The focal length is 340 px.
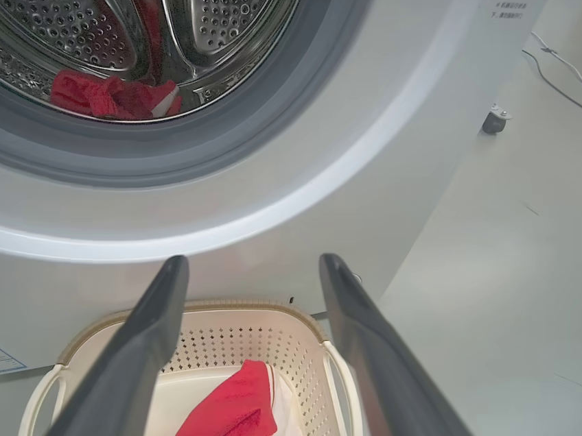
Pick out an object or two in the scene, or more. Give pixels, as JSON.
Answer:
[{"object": "drum", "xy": [233, 11]}]

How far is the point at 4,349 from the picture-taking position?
0.325 metres

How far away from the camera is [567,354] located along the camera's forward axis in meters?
0.514

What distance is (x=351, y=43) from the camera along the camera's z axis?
0.220 m

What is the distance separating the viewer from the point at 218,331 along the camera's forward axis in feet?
1.212

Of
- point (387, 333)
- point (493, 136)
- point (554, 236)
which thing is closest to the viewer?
point (387, 333)

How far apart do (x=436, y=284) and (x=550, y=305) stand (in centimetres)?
17.8

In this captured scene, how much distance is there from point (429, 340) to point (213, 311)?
320mm

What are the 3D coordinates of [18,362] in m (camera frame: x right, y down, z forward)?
(-0.317, 0.172, 0.352)

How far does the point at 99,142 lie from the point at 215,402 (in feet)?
0.822

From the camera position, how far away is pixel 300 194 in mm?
299

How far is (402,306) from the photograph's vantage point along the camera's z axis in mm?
530

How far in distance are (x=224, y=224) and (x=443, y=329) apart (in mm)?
382

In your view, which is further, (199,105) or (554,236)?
(554,236)

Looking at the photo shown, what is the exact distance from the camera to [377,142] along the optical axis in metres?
0.274

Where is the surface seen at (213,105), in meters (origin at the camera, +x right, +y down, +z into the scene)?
(-0.064, -0.093, 0.269)

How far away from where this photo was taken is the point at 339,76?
236mm

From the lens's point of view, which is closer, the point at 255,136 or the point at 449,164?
the point at 255,136
